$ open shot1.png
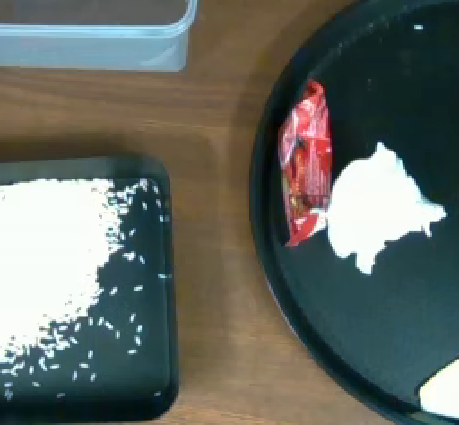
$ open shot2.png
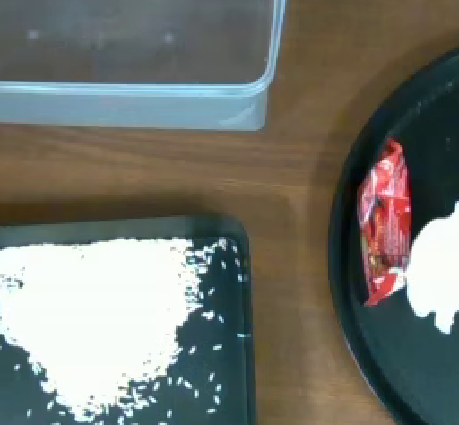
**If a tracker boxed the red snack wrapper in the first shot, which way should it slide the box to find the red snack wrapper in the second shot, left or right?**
Right

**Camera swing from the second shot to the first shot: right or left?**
Right

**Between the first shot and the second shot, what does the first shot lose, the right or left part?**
Left

